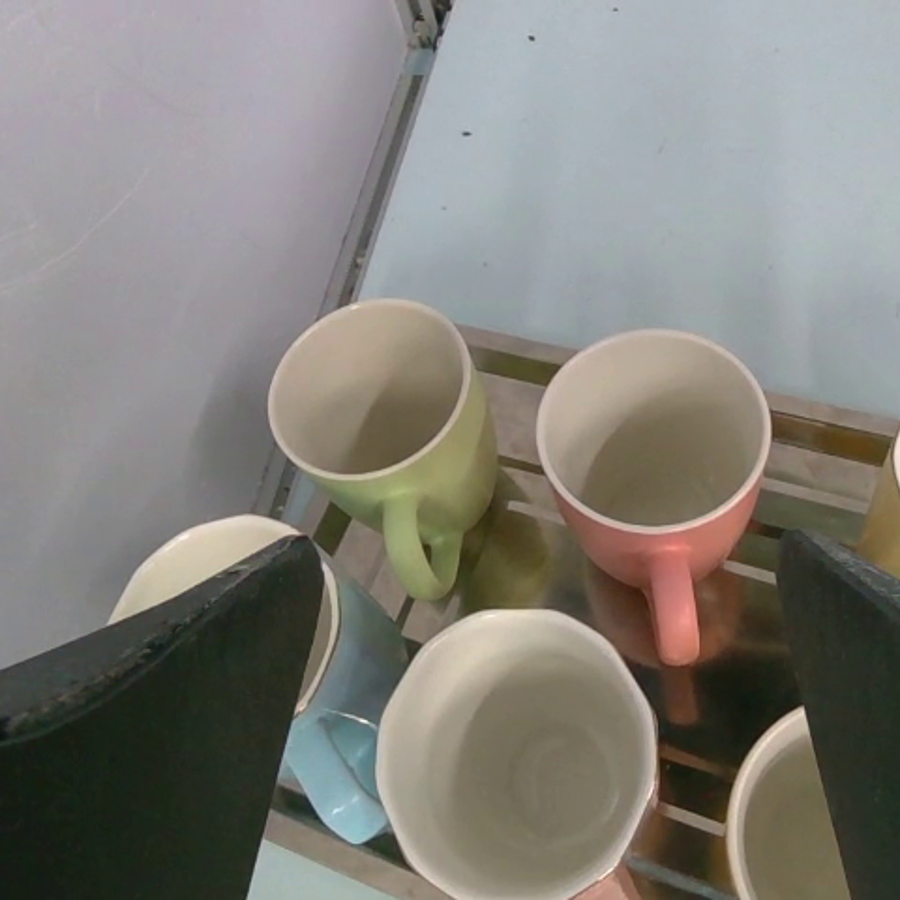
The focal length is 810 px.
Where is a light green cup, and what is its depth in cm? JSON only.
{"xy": [381, 404], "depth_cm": 36.9}
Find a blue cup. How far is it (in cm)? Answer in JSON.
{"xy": [338, 760], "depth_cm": 24.8}
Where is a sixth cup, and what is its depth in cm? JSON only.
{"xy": [784, 825], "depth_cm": 31.1}
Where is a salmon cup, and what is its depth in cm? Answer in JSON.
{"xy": [653, 441], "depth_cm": 36.0}
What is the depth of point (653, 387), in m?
0.321
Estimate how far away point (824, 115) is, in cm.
47.6
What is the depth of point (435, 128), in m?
0.523
